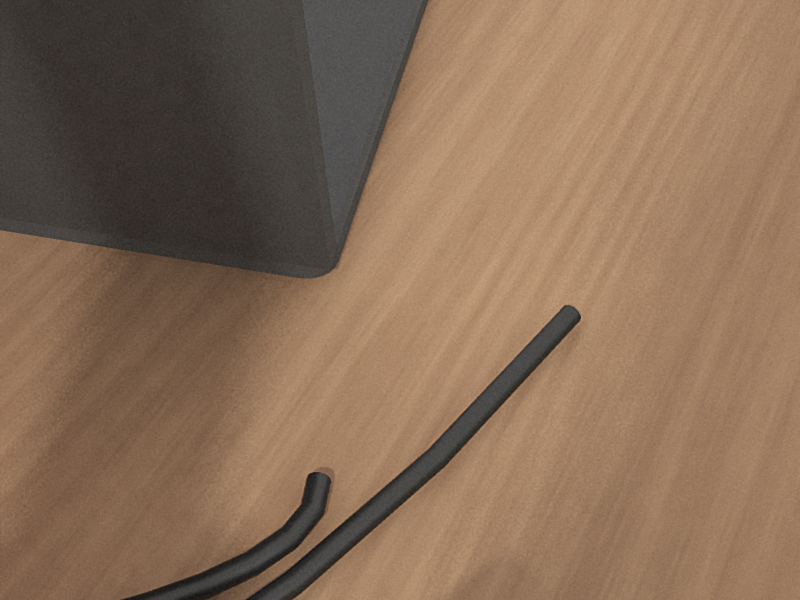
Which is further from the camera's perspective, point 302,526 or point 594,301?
point 594,301

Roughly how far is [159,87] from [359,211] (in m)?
0.10

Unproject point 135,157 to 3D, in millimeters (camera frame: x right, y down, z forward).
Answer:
(-71, -38, 347)

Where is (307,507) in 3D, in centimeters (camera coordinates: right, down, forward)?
(-2.3, 5.1, 32.2)

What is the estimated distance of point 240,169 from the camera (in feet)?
1.12

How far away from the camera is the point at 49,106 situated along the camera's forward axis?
0.34m

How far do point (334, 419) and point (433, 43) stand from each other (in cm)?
17.7

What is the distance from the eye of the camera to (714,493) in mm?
335

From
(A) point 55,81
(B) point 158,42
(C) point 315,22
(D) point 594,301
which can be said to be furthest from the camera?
(C) point 315,22

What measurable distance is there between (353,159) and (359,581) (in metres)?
0.14

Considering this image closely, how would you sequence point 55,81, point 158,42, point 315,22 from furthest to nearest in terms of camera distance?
point 315,22, point 55,81, point 158,42

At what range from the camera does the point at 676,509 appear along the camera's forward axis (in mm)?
331

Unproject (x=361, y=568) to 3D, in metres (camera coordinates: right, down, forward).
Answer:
(-0.009, 0.066, 0.317)

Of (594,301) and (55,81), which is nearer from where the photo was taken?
(55,81)

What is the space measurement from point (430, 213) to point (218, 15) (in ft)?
0.44

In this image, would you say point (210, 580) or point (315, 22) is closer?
point (210, 580)

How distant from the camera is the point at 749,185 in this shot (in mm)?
420

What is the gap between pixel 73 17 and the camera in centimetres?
30.1

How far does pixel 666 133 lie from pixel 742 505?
0.496ft

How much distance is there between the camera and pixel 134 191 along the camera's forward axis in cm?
36.2

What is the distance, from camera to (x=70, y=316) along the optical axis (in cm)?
37.4

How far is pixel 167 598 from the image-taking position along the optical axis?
304mm

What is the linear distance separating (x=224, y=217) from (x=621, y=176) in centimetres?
13.5
